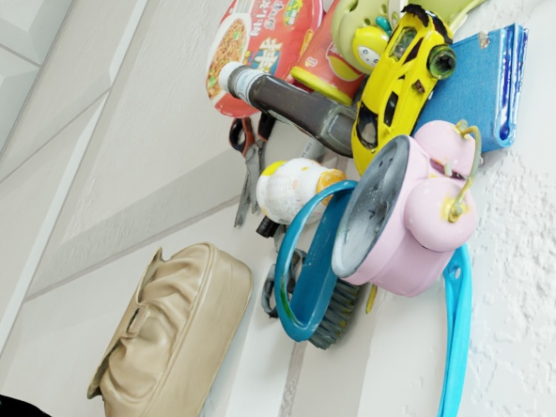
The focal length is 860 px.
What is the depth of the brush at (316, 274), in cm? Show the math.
Edge pixels: (321, 190), (324, 349)
True size across the line of sight ≈ 13.3 cm
Apparent size = √((324 - 321)² + (349 - 190)²) = 159 px
Depth = focal length · true size / apparent size = 860 · 13.3 / 159 = 71.9 cm
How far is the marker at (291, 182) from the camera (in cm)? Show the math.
Edge pixels: (310, 138), (310, 225)
True size across the line of sight ≈ 8.8 cm
Apparent size = 225 - 138 = 87 px
Depth = focal length · true size / apparent size = 860 · 8.8 / 87 = 87.0 cm
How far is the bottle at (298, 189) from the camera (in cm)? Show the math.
Edge pixels: (270, 220), (334, 168)
True size across the line of sight ≈ 7.8 cm
Apparent size = √((334 - 270)² + (220 - 168)²) = 82 px
Depth = focal length · true size / apparent size = 860 · 7.8 / 82 = 81.8 cm
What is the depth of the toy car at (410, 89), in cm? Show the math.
Edge pixels: (440, 19), (356, 169)
True size across the line of sight ≈ 14.2 cm
Apparent size = √((440 - 356)² + (169 - 19)²) = 172 px
Depth = focal length · true size / apparent size = 860 · 14.2 / 172 = 71.0 cm
